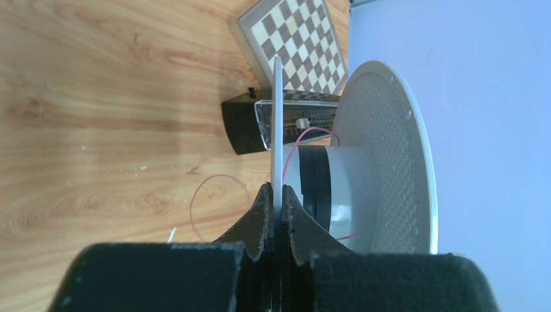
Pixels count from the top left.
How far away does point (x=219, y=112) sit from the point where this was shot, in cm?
Close to 44.3 centimetres.
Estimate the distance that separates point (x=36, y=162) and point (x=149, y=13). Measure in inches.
It's about 8.4 inches.
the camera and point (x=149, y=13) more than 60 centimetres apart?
no
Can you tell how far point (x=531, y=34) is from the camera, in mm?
That's 617 millimetres.
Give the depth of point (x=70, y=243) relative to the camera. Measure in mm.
Somewhere near 294 millimetres.
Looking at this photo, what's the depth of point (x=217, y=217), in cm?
Close to 45.2 centimetres.
